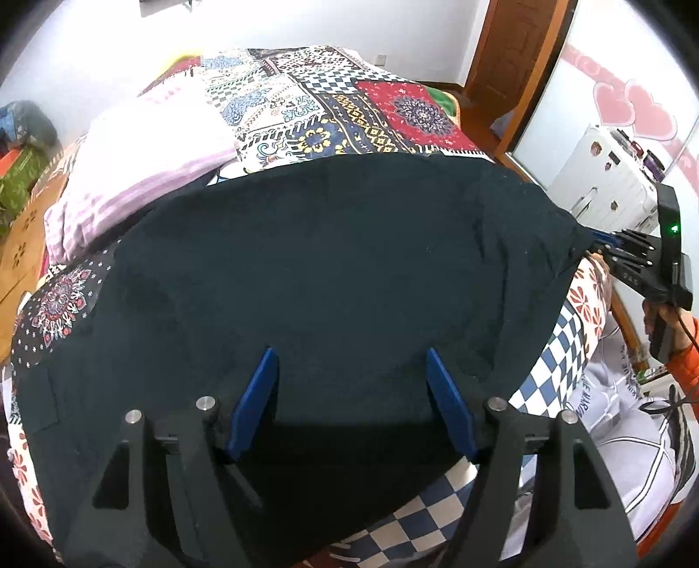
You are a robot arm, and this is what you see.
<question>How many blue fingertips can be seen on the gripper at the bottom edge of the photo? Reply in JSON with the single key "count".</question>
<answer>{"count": 2}</answer>
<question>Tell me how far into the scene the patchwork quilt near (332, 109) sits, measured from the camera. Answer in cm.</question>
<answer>~31.3 centimeters</answer>
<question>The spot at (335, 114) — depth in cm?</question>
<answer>~31.1 centimeters</answer>
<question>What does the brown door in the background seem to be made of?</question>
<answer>The door seems to be made of wood.</answer>
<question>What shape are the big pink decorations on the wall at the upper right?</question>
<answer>Heart-shaped</answer>
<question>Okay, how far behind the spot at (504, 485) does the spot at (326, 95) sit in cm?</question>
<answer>~29.8 centimeters</answer>
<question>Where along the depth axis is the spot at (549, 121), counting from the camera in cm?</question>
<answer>~85.6 centimeters</answer>
